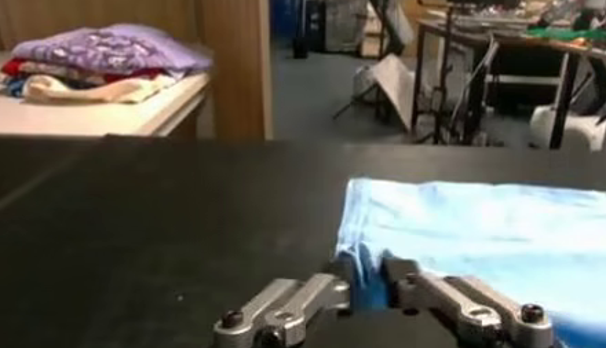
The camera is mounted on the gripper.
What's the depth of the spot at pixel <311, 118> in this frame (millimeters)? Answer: 3444 millimeters, roughly.
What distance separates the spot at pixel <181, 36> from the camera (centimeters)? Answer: Its depth is about 130.0 centimeters.
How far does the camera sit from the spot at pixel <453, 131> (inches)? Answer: Depth: 99.0 inches.
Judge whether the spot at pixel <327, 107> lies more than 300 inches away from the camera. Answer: No.
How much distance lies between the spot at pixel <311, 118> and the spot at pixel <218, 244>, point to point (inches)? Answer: Roughly 123.3 inches in a straight line.
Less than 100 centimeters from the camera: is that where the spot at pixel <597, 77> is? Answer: No.
